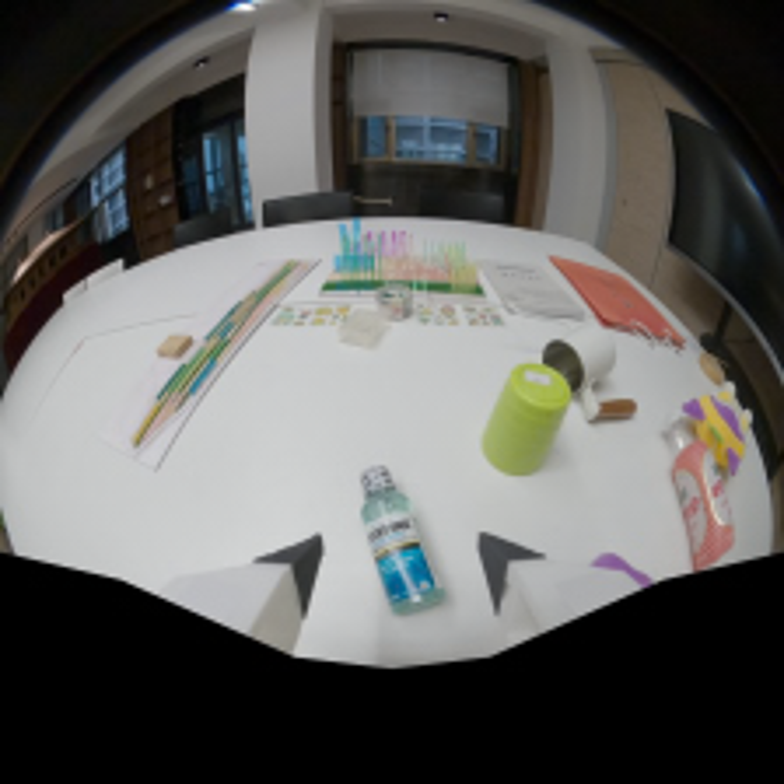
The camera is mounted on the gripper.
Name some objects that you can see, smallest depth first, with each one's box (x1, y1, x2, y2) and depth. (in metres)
blue mouthwash bottle: [360, 466, 444, 616], 0.171 m
green cylindrical container: [483, 364, 570, 476], 0.217 m
wooden block: [158, 336, 192, 357], 0.416 m
small glass jar: [374, 284, 413, 322], 0.446 m
sticker sheet: [413, 304, 458, 326], 0.482 m
sticker sheet: [462, 304, 504, 326], 0.486 m
sticker sheet: [270, 304, 354, 326], 0.497 m
orange folder: [550, 256, 686, 346], 0.558 m
black chair: [262, 192, 354, 228], 1.241 m
black chair: [420, 189, 508, 224], 1.372 m
black chair: [175, 206, 234, 248], 1.447 m

